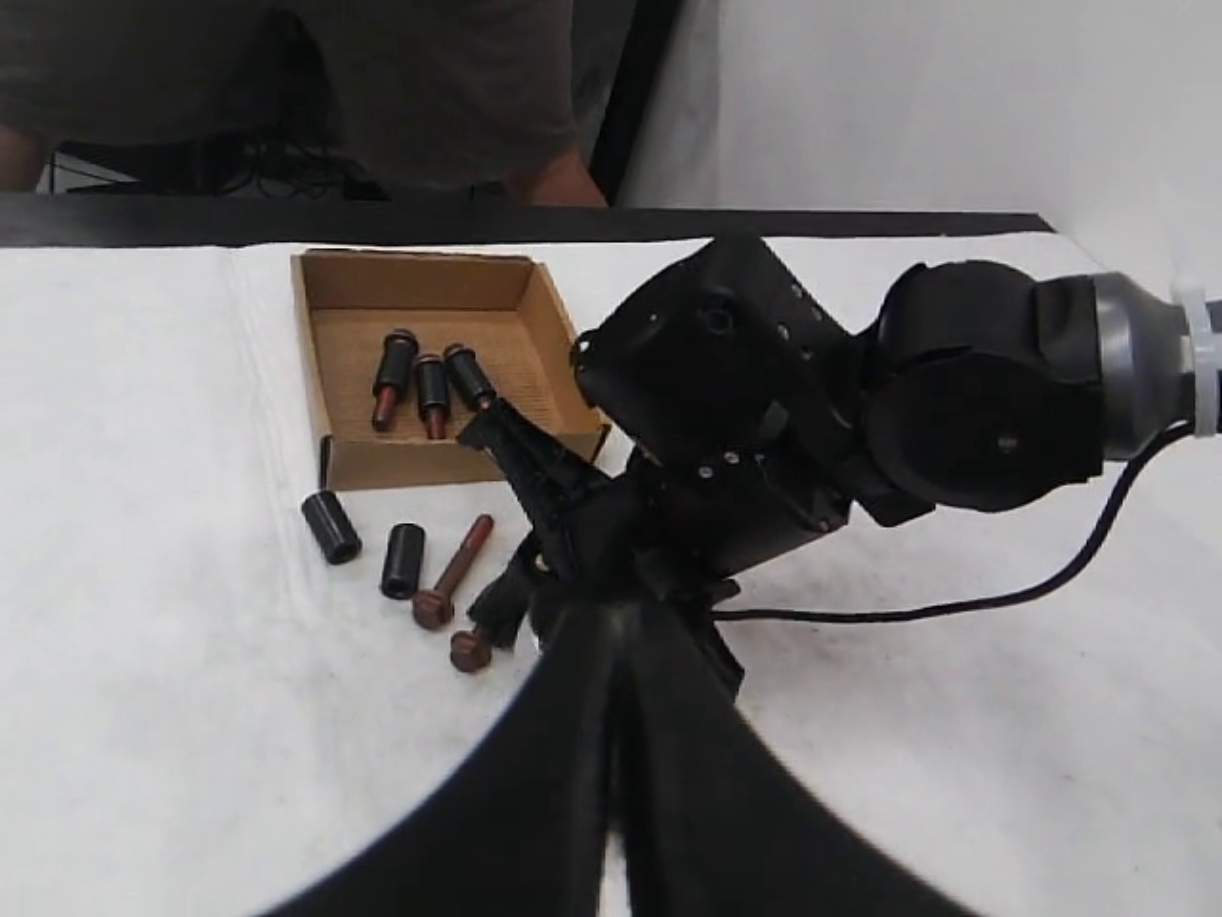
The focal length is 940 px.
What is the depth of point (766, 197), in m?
1.418
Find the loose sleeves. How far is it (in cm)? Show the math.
Pixel: (331, 526)
Edges: (314, 493), (347, 560)
Size in the image = √((347 - 314)² + (560 - 493)²) = 75 px
Actual size ≈ 3.7 cm
Depth = focal length × actual size / size in the image = 940 × 3.7 / 75 = 46.4 cm
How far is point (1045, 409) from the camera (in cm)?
28.2
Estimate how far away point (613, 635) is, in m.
0.105
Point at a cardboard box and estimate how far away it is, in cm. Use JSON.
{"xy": [411, 289], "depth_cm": 58.9}
